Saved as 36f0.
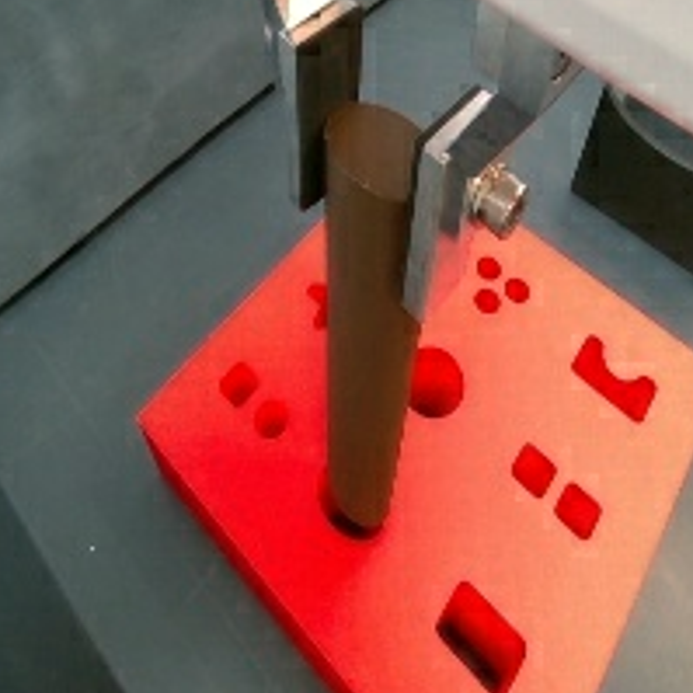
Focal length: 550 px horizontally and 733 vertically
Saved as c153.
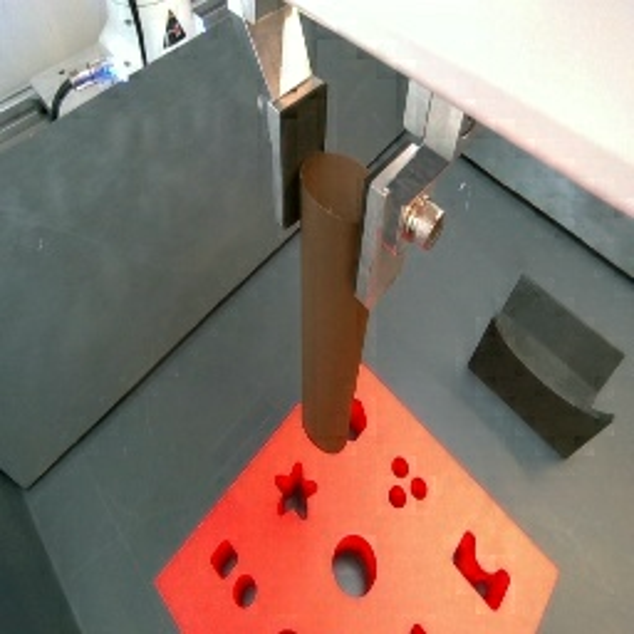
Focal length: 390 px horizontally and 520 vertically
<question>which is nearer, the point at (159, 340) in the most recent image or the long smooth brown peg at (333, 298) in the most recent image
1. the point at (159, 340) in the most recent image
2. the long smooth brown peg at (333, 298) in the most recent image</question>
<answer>2</answer>
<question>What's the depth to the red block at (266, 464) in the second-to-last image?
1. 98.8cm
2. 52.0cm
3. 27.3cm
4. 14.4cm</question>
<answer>3</answer>
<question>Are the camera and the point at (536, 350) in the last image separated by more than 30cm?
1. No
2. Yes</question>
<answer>2</answer>
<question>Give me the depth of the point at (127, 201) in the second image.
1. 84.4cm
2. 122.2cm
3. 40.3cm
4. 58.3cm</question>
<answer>3</answer>
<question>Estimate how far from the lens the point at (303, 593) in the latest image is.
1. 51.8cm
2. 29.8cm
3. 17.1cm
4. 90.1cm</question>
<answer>2</answer>
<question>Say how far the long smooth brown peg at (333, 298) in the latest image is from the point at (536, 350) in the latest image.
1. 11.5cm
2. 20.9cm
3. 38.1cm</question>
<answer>3</answer>
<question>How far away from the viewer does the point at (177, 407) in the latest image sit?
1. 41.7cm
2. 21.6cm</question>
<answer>1</answer>
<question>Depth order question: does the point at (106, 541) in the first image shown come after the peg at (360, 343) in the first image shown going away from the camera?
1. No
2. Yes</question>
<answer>2</answer>
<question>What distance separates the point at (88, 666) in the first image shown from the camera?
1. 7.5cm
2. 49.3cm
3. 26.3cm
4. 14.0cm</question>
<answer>3</answer>
